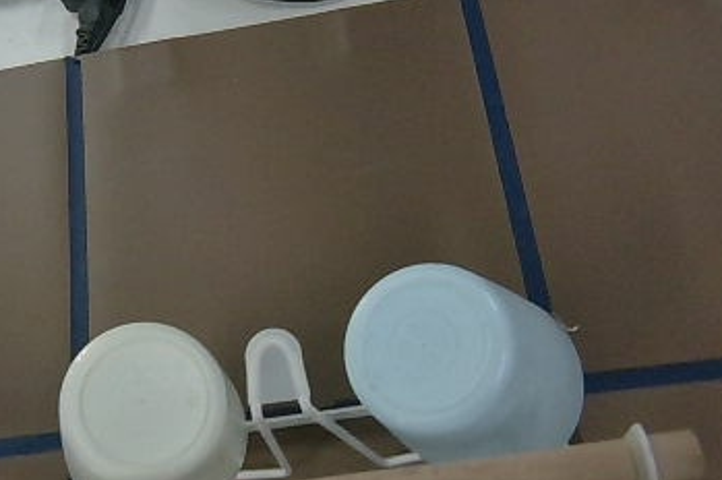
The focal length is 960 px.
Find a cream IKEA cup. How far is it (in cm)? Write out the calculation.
Pixel: (152, 425)
Endpoints: (61, 424), (237, 397)
Size in pixels = √((237 - 61)² + (424 - 397)²) = 178 px
Actual size ≈ 6.1 cm
Depth = focal length × actual size / size in pixels = 960 × 6.1 / 178 = 32.9 cm
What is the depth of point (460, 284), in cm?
31.8
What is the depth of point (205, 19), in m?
0.675
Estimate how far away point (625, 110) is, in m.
0.503
